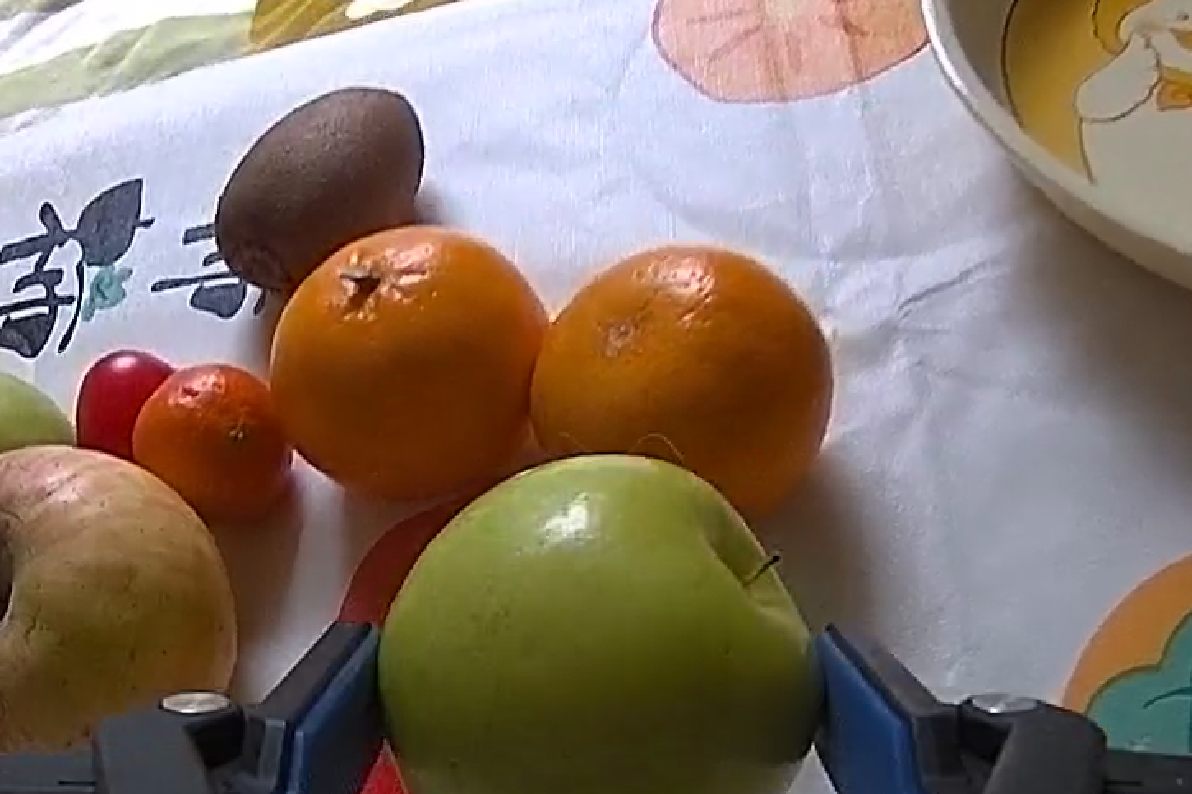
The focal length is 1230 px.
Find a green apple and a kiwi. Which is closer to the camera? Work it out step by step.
Green apple: at (599, 671), depth ~ 11.6 cm
Kiwi: at (323, 178), depth ~ 30.2 cm
Depths: 11.6 < 30.2
Closer to the camera: green apple
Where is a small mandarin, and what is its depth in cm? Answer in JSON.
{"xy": [212, 441], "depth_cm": 25.9}
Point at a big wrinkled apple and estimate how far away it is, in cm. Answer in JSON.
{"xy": [64, 605], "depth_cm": 20.3}
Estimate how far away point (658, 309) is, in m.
0.225
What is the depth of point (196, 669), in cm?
21.7
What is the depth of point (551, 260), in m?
0.304
